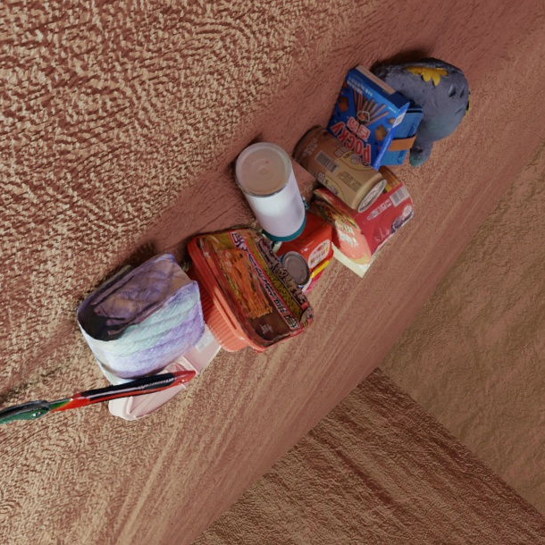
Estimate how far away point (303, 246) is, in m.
1.226
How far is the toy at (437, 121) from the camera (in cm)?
123.6
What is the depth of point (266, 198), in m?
1.000
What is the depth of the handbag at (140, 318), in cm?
95.9
